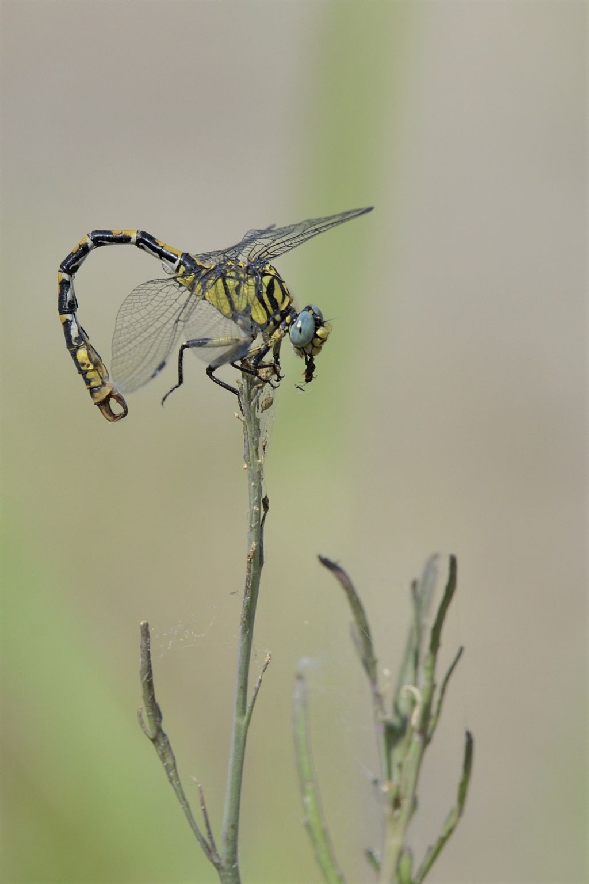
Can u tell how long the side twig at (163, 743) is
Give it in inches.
~1.1 inches.
